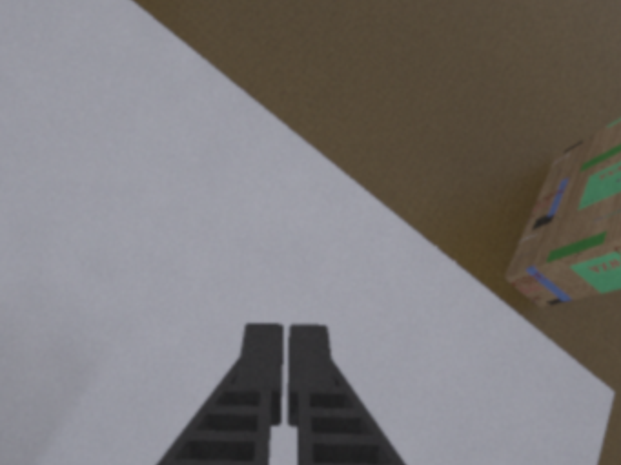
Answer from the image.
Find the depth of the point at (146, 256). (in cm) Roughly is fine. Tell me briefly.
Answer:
From the viewpoint of this photo, the point at (146, 256) is 27 centimeters away.
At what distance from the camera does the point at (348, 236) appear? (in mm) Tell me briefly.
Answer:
The estimated depth of the point at (348, 236) from the camera is 331 millimeters.
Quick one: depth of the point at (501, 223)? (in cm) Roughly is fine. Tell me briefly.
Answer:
The estimated depth of the point at (501, 223) from the camera is 150 centimeters.
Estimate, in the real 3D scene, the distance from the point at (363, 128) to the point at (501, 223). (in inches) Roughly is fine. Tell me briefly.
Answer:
The Euclidean distance from the point at (363, 128) to the point at (501, 223) measures 21 inches.
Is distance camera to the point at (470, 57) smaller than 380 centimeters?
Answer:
yep
